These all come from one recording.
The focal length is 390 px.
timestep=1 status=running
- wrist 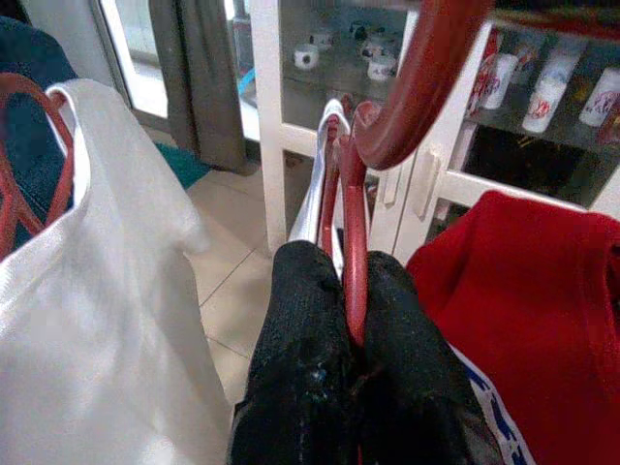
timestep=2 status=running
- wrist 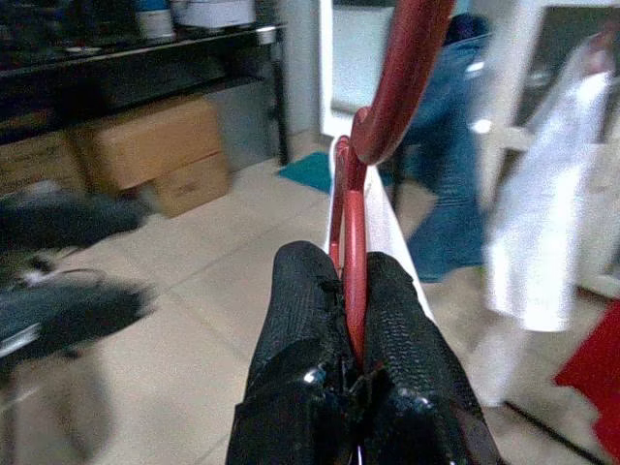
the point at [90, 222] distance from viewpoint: 7 in
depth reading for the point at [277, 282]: 3 in
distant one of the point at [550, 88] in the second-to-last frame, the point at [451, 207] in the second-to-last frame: the point at [451, 207] in the second-to-last frame
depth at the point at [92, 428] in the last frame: 35 in
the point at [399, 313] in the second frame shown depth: 3 in
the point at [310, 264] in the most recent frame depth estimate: 3 in
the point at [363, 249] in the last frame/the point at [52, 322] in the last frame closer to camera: the point at [363, 249] in the last frame
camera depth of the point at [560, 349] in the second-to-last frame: 7 in
